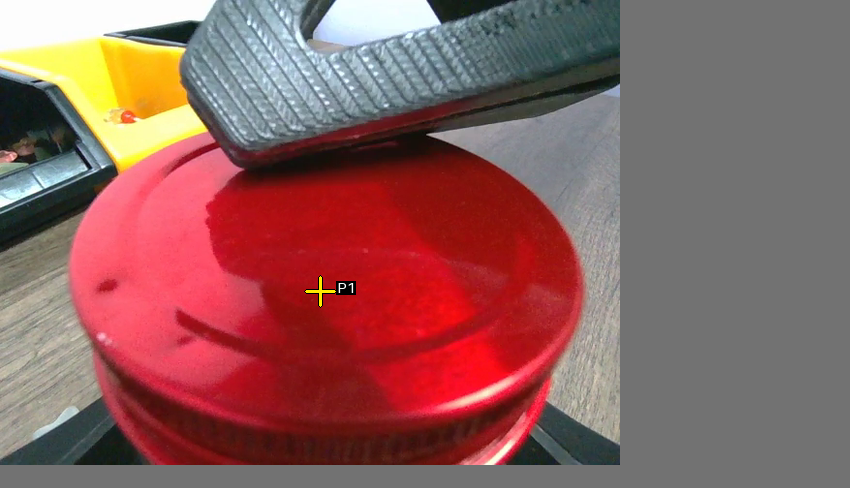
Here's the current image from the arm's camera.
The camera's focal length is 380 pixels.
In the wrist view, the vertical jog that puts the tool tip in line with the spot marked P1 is 4.7 cm up.
